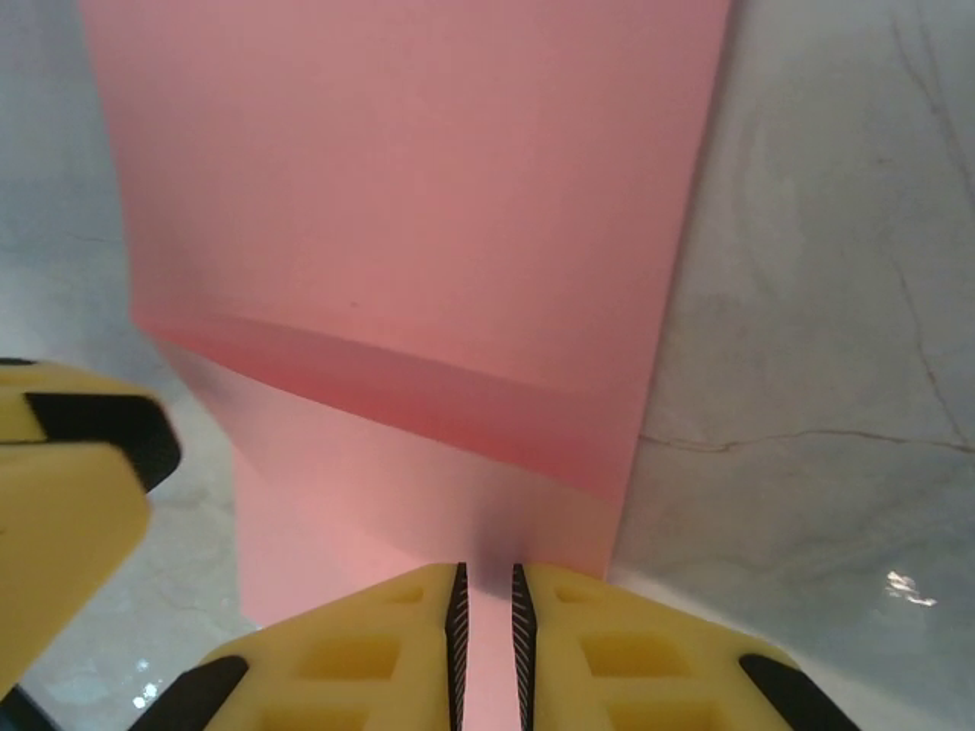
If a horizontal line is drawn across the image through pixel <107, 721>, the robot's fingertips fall above it.
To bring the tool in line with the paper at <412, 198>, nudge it left.
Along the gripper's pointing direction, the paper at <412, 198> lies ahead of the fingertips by 3cm.
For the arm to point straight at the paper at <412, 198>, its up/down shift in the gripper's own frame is 5cm up.
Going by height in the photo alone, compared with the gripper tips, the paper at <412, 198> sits higher.
